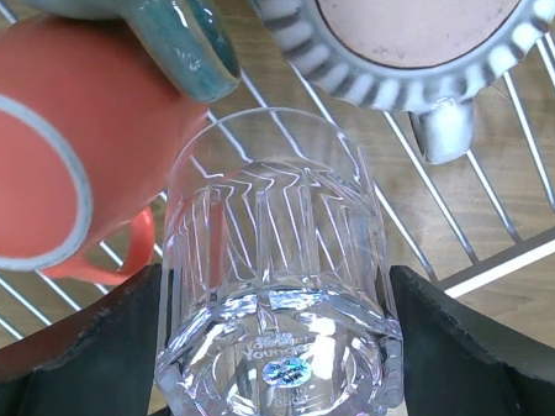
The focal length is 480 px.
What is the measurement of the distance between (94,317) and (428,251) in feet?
0.827

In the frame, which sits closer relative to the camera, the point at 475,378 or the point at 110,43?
the point at 475,378

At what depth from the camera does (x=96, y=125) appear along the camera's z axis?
0.470 ft

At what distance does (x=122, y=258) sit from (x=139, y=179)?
166 mm

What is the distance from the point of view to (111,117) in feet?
0.490

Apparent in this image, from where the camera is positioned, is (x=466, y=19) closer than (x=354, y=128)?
Yes

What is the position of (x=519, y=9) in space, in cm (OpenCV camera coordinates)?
(6.7, -5.5, 13.2)

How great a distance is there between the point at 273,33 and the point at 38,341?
11.2 centimetres

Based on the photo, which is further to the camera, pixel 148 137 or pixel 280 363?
pixel 148 137

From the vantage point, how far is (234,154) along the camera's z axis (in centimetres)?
15.0

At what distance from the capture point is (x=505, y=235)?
1.001ft

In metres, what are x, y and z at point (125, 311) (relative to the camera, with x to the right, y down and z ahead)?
(-0.034, 0.023, 0.107)

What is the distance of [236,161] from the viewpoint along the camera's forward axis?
5.82 inches

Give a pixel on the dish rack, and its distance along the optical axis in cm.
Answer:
(553, 243), 22.8 cm

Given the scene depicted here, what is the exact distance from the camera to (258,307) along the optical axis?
0.380 ft

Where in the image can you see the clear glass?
(280,290)

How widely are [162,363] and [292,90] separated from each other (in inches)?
7.30

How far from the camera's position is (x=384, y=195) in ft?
0.970

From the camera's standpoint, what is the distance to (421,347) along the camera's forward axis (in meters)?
0.115
